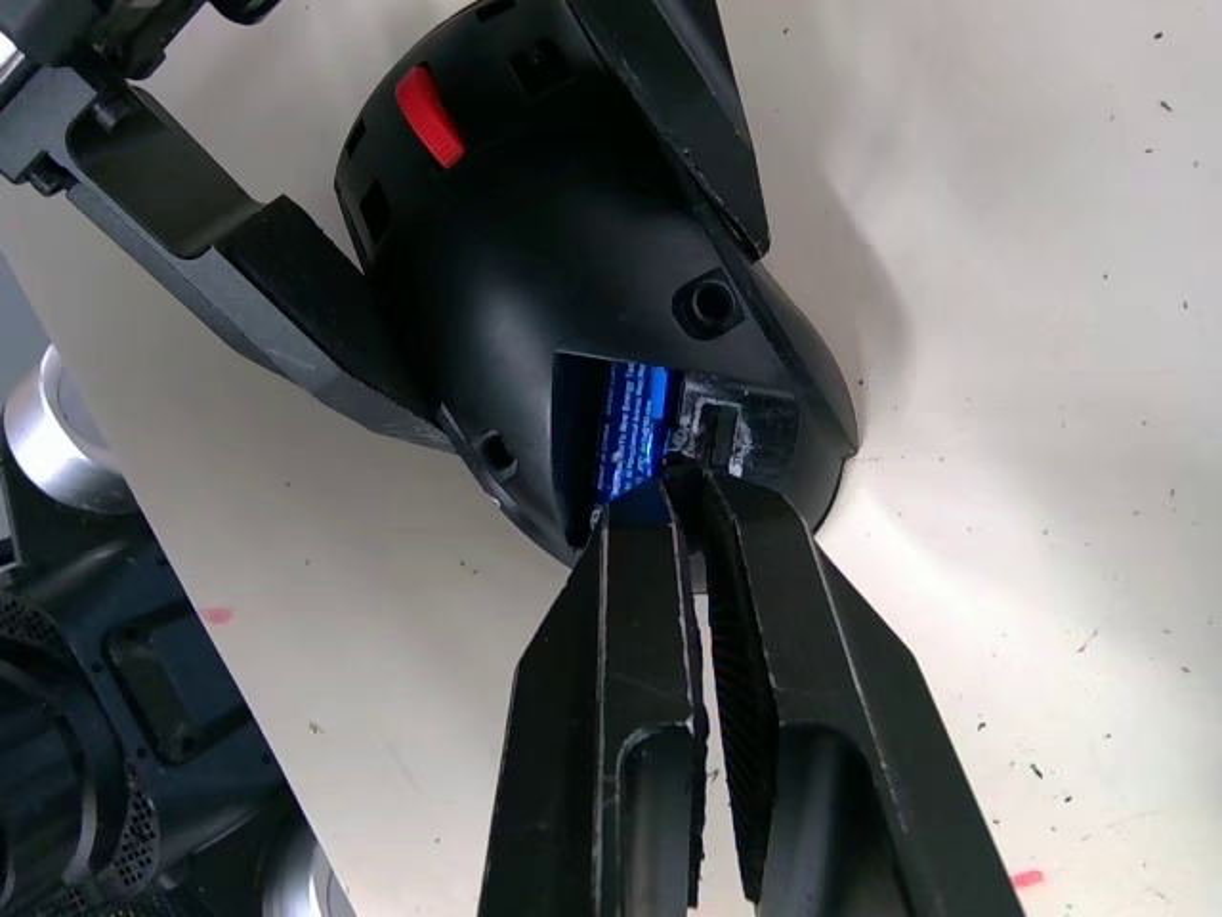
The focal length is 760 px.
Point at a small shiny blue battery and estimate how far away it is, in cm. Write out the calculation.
Pixel: (638, 390)
Opposite edges: (601, 433), (666, 437)
Apparent size = sqrt((666 - 601)**2 + (437 - 433)**2) = 65 px
Physical size ~ 1.0 cm
Distance from the camera = focal length * physical size / apparent size = 760 * 1.0 / 65 = 11.7 cm
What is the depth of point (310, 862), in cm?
31.0
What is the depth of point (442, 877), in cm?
16.7
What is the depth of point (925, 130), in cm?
11.8
